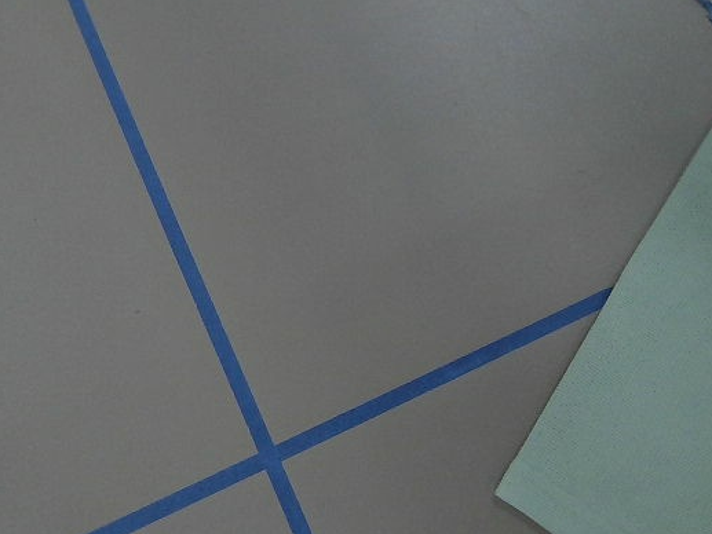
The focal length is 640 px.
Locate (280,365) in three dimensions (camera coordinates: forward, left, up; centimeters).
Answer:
(38.3, 4.6, -5.9)

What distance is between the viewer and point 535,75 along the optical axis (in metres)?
0.441

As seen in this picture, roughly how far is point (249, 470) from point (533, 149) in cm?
27.1

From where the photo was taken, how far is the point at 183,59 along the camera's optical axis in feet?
1.405

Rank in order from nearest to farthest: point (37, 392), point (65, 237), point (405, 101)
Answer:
point (37, 392) → point (65, 237) → point (405, 101)

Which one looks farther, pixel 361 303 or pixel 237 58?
pixel 237 58

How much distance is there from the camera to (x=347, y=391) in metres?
0.382

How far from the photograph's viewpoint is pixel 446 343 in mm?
393

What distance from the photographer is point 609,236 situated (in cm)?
41.6

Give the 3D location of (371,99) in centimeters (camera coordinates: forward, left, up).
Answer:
(42.9, -1.0, 11.1)

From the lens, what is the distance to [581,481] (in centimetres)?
37.7

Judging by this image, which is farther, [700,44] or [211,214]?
[700,44]

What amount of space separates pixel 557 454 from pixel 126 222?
0.976 feet

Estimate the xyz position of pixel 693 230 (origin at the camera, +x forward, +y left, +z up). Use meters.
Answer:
(0.419, -0.215, 0.023)

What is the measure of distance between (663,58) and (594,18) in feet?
0.177

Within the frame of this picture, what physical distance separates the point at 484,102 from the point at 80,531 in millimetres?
363

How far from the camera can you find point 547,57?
445mm

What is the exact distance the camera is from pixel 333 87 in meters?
0.430

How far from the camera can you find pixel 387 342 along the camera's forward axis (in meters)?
0.391

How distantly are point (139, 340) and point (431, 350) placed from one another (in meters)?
0.177

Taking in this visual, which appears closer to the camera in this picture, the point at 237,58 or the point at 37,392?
the point at 37,392

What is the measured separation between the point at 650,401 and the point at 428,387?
0.133 meters

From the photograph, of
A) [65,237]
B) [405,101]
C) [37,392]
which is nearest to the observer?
[37,392]
